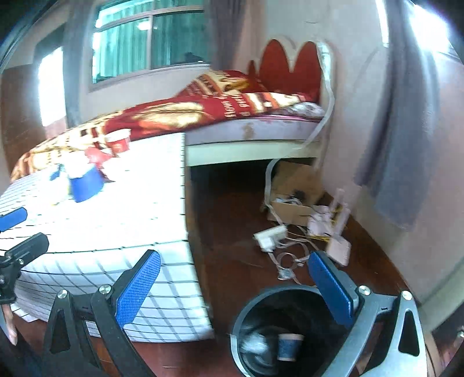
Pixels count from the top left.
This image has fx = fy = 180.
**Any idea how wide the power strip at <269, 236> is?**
8.8 cm wide.

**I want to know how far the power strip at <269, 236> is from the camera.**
Its depth is about 71.3 cm.

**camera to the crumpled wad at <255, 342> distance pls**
Close to 37.0 cm.

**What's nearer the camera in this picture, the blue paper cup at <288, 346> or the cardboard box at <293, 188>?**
the blue paper cup

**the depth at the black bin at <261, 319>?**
That's 39.2 cm.

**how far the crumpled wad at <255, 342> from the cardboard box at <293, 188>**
Straight line: 81.8 cm.

